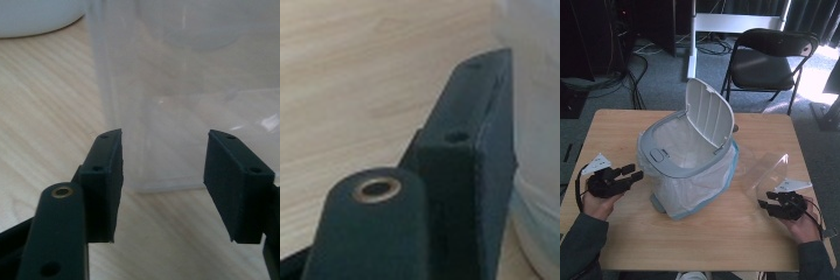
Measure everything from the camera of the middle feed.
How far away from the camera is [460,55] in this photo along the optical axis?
0.308 meters

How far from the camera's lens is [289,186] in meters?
0.246

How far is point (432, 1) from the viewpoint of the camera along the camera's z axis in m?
0.338

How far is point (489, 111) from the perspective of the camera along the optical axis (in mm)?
87

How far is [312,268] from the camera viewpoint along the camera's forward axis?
65mm

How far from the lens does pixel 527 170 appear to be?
17.3 centimetres

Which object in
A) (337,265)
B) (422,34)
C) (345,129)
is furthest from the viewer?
(422,34)

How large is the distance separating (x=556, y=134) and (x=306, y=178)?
12.5 centimetres

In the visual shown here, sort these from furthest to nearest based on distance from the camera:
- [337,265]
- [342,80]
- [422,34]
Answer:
1. [422,34]
2. [342,80]
3. [337,265]

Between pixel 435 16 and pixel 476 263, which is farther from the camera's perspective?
pixel 435 16

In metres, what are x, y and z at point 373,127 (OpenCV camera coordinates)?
(-0.020, -0.006, 0.270)

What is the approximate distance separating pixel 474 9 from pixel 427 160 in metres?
0.272

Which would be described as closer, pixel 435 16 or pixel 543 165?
pixel 543 165

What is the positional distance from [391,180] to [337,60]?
228 millimetres

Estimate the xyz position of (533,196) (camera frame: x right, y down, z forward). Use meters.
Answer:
(0.036, 0.018, 0.178)

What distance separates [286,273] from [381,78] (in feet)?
0.729

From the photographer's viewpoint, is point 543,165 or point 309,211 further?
point 309,211

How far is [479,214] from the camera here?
0.261 ft

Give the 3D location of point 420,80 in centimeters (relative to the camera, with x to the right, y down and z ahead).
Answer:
(0.1, -3.0, 29.2)

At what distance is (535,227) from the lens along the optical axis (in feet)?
0.631

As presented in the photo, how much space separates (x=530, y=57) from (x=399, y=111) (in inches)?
5.46

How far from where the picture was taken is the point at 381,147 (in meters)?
0.262

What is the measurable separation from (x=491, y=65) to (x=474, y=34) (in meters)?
0.224
